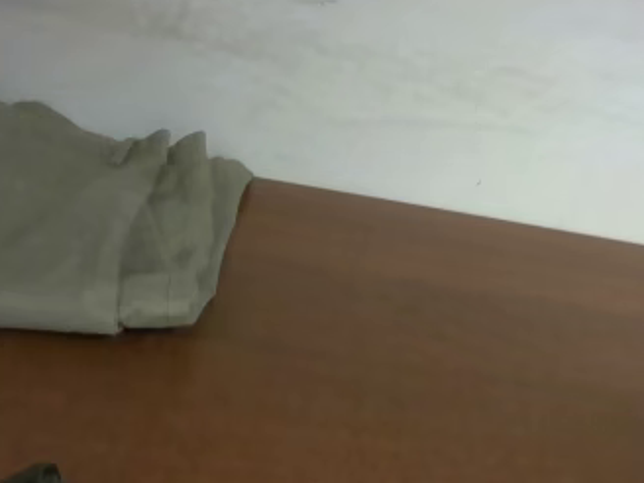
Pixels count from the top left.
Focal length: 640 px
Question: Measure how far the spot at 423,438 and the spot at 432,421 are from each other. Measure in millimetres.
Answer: About 16 millimetres.

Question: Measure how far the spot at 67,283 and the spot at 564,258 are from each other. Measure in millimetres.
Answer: About 428 millimetres.

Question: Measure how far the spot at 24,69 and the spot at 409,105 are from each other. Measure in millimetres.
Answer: About 353 millimetres.

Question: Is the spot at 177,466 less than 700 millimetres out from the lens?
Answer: Yes.

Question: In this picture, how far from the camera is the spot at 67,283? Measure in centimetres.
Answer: About 38.3 centimetres.

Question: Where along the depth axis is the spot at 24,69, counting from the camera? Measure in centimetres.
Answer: About 61.2 centimetres.

